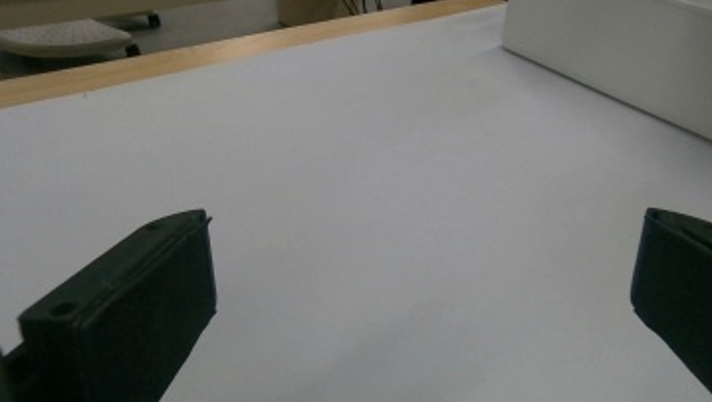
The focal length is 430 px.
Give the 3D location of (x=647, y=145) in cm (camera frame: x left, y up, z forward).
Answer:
(-23.7, 4.5, 33.5)

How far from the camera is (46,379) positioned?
5.9 cm

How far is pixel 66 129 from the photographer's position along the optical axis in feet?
1.021

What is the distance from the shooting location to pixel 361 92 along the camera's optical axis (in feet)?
1.235

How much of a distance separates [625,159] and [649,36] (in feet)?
0.376

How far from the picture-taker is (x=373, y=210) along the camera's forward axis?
10.39 inches

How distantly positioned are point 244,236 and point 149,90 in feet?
0.634

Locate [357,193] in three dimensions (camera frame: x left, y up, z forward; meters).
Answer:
(-0.002, 0.005, 0.276)

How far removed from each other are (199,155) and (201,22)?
78.32 inches

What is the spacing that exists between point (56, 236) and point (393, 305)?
18.4 cm

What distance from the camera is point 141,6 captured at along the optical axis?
1.275 meters

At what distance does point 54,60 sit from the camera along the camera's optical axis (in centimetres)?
163.9

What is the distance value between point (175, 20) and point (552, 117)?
6.801ft

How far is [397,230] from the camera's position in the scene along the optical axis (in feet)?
0.828

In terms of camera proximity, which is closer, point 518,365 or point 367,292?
point 518,365

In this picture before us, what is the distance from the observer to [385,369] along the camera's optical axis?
18.8 centimetres

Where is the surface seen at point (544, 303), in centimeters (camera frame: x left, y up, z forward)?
(-9.7, -5.3, 21.7)

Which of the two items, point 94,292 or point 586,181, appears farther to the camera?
point 586,181

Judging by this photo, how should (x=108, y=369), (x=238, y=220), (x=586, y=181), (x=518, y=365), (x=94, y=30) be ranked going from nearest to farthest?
1. (x=108, y=369)
2. (x=518, y=365)
3. (x=238, y=220)
4. (x=586, y=181)
5. (x=94, y=30)

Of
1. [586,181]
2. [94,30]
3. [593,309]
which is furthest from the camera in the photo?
[94,30]

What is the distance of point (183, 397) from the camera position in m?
0.177

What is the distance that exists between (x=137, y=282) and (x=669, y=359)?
0.760 ft
